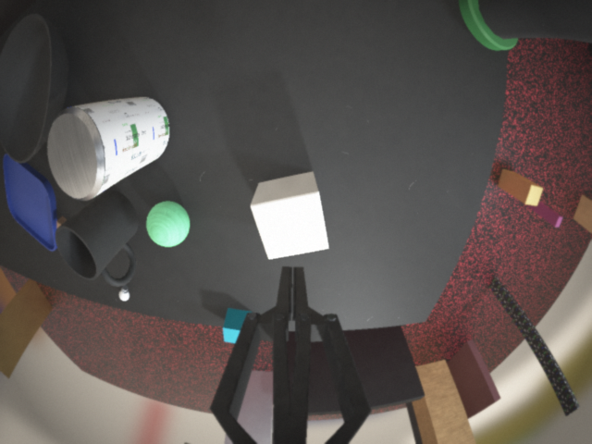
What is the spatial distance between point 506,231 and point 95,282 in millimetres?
2131

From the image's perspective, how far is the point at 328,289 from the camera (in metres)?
0.318

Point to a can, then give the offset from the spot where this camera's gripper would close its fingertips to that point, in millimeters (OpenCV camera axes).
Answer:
(104, 143), offset (-126, -92, -55)

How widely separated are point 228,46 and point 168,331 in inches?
85.05

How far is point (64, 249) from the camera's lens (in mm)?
181

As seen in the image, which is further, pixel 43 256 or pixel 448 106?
pixel 43 256

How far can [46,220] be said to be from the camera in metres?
0.254

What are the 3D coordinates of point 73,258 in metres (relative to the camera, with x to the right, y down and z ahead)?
(-0.269, 0.044, 0.193)

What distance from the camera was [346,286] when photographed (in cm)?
31.7

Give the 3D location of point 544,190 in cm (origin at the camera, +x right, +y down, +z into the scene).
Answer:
(190.4, -24.5, 107.2)

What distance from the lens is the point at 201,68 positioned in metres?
0.181

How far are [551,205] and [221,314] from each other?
242.4 centimetres

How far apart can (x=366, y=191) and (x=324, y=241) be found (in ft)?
0.270

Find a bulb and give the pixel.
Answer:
(124, 293)

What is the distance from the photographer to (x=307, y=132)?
0.713 feet

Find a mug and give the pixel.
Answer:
[100, 237]

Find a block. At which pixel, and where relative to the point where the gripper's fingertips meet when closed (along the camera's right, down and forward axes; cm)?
(289,215), offset (-0.3, -4.5, 2.6)

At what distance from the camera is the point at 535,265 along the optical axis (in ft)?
4.774

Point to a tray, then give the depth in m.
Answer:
(35,203), 0.236 m

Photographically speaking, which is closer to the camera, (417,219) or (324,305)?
(417,219)

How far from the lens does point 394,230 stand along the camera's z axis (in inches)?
10.76

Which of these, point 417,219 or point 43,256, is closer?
point 417,219

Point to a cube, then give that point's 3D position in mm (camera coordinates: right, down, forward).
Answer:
(233, 324), at (-91, 149, 313)
